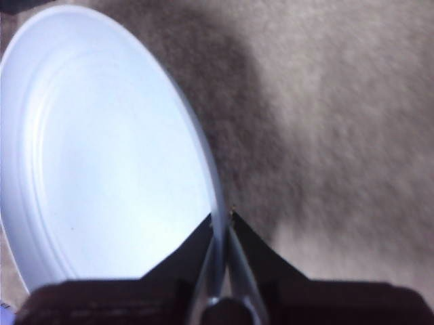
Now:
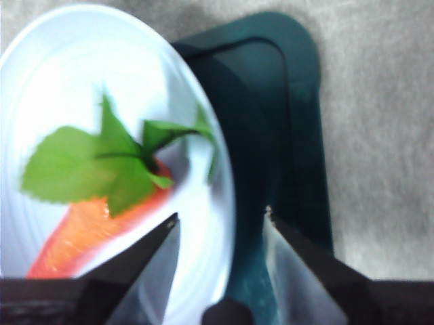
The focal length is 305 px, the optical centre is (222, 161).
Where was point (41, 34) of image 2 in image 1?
out of view
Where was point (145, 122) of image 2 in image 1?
out of view
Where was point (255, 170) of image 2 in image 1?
out of view
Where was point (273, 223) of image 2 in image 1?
on the gripper
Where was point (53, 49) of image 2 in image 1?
out of view
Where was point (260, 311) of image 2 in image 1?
out of view
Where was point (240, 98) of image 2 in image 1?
out of view
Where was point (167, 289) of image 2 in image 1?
on the gripper
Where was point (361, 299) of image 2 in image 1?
on the gripper
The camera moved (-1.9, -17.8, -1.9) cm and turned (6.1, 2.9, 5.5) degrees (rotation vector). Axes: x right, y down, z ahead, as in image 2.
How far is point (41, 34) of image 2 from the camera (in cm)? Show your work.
Match in image 1: out of view, so can't triangulate
Depth ≈ 16.7 cm
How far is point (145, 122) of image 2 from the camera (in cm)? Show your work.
Match in image 1: out of view, so can't triangulate
Depth ≈ 11.3 cm
